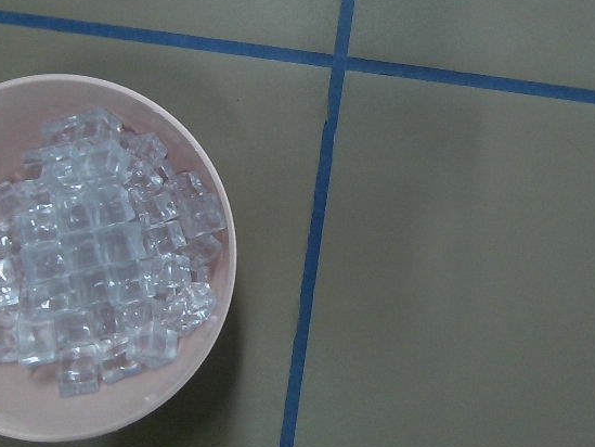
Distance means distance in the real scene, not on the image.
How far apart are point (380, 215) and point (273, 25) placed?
16.4 centimetres

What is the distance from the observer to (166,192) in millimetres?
330

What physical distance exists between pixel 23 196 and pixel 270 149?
0.546 ft

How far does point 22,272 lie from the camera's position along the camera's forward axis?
1.075ft

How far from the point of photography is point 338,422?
372 mm

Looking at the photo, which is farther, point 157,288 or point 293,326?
point 293,326

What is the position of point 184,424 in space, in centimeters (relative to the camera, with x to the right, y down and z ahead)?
(-8.2, 14.7, 37.5)

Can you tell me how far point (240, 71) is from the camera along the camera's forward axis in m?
0.374

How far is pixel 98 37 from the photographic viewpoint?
378 millimetres

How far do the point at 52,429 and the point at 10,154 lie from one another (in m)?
0.173

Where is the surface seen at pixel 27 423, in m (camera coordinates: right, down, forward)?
(-0.151, 0.112, 0.289)

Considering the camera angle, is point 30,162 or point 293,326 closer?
point 30,162

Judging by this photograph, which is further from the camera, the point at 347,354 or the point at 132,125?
the point at 347,354

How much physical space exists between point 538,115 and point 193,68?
0.261m

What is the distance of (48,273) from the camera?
323 millimetres

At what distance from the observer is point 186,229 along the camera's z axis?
0.328m

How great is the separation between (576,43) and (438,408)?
0.956 ft

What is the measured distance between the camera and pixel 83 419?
29.5cm

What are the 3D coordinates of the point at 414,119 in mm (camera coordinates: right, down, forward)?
(88, -78, 370)

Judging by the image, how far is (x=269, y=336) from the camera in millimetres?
374

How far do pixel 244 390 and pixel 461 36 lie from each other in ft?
1.013
